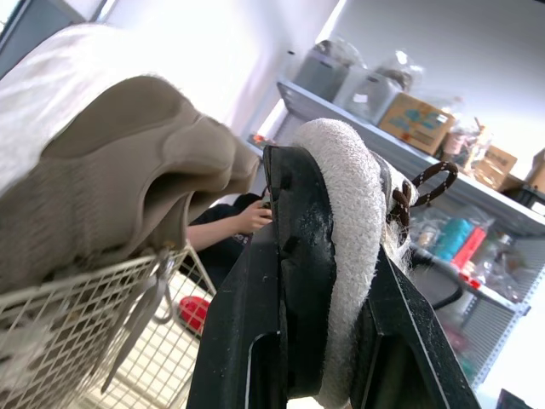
<question>Give me the depth of the spot at column 100, row 210. Report lengths in cm. Round it.</question>
<answer>around 15 centimeters</answer>
<question>Which is closest to the camera between the spot at column 20, row 299 and the spot at column 71, row 287?</question>
<answer>the spot at column 20, row 299</answer>
<question>Which one's nearer, the spot at column 358, row 351 or the spot at column 79, row 261?</question>
<answer>the spot at column 358, row 351</answer>
<question>Please verify whether the lens is less than 8 centimeters from the spot at column 188, row 151.</question>
<answer>no</answer>
<question>Checking: how far is the spot at column 79, row 261 from the spot at column 358, row 351, in cm? Round it.</question>
<answer>around 14 centimeters</answer>
<question>Please report the distance between the lens and the spot at column 21, row 125. Report lengths in cm. Round it.</question>
<answer>around 14 centimeters</answer>
